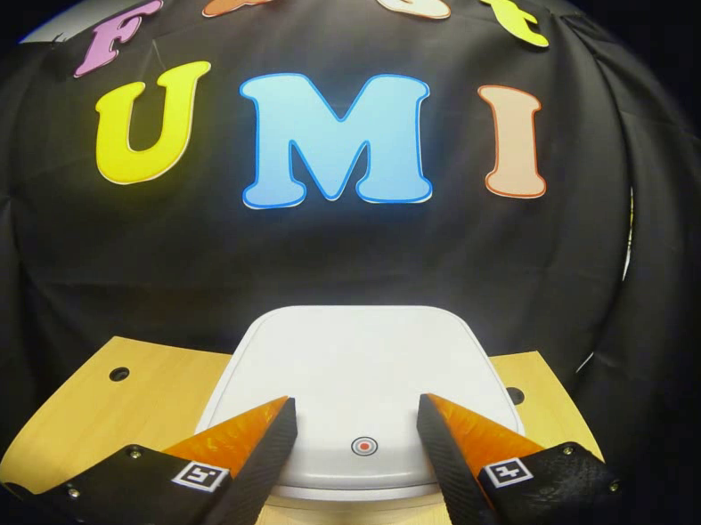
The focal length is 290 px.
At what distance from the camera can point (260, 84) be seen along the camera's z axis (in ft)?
1.246

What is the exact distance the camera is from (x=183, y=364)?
486 millimetres

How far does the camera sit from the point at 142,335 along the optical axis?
540mm

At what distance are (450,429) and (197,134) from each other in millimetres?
563

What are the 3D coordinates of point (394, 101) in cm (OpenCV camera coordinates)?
(7.0, -30.8, 40.2)

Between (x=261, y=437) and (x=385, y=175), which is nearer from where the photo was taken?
(x=261, y=437)

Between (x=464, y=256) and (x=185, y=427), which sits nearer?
(x=185, y=427)

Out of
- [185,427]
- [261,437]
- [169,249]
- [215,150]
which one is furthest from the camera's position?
[169,249]

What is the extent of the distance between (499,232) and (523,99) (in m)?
0.324

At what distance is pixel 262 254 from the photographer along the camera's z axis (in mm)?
489

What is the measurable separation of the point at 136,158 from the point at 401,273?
0.580 metres

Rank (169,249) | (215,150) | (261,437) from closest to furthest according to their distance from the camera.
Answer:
(261,437) < (215,150) < (169,249)

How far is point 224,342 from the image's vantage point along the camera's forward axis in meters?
0.549

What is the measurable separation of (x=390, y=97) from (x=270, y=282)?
429mm

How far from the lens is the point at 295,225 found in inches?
18.64

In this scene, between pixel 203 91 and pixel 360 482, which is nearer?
pixel 360 482

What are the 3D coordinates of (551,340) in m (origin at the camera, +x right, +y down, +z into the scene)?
(0.505, 0.212, 0.555)

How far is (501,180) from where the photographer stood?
1.482 ft

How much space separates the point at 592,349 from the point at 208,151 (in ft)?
3.461

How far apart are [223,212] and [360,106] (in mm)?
311

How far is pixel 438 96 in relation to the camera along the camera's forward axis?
0.398 metres

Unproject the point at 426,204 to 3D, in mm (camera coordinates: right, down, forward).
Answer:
(129, -115, 467)

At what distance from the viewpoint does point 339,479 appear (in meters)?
0.096
